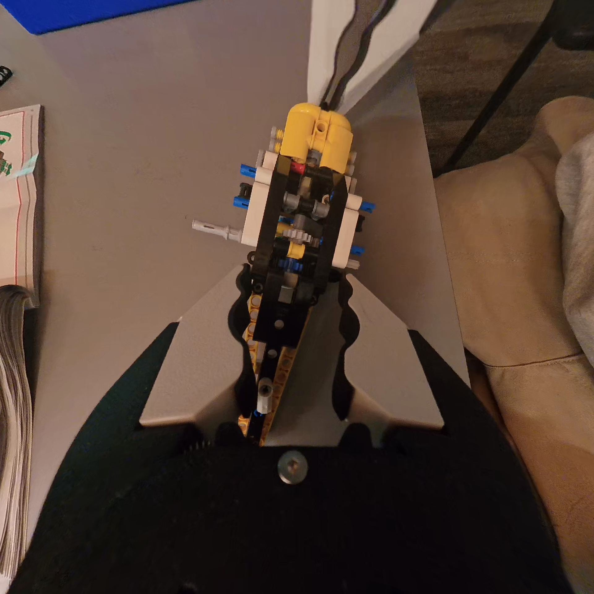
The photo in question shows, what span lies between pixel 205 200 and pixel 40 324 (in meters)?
0.154

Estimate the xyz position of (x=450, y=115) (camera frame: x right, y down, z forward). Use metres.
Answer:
(0.638, -0.754, 1.036)

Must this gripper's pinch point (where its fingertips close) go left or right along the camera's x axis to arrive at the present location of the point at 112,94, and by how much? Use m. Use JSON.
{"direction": "left", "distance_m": 0.172}

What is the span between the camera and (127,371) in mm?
74

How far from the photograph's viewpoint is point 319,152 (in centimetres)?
14.7

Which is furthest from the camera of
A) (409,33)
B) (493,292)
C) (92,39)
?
(92,39)

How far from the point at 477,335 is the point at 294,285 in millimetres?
169

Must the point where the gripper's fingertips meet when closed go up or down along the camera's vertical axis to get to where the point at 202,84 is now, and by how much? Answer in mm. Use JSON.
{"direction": "up", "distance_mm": 181}

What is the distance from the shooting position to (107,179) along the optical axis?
0.212 metres

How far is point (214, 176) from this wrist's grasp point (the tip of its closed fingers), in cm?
12.2

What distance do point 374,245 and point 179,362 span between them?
15.5 centimetres

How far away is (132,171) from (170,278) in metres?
0.105

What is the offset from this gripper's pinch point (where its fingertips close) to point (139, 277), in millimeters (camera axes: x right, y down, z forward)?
(-120, 0, 38)

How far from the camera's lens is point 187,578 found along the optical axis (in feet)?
0.123

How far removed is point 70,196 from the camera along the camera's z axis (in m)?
0.210

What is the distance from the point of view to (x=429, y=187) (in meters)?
0.193

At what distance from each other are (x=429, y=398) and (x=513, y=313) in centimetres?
18.5

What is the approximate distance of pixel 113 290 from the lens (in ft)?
0.620

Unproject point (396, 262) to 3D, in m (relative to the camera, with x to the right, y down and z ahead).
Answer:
(0.072, -0.025, 0.181)

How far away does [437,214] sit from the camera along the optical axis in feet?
0.615

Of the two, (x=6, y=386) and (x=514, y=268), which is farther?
(x=514, y=268)

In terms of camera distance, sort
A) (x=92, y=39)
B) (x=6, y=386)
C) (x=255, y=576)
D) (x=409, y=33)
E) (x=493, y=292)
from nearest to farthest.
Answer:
(x=255, y=576)
(x=409, y=33)
(x=6, y=386)
(x=493, y=292)
(x=92, y=39)

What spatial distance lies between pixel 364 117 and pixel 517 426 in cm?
26.7

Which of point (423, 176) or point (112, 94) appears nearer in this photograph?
point (423, 176)

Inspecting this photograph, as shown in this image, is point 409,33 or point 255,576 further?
point 409,33

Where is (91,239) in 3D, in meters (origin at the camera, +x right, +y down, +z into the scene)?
(-0.165, -0.046, 0.200)

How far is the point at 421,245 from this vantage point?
0.183 meters
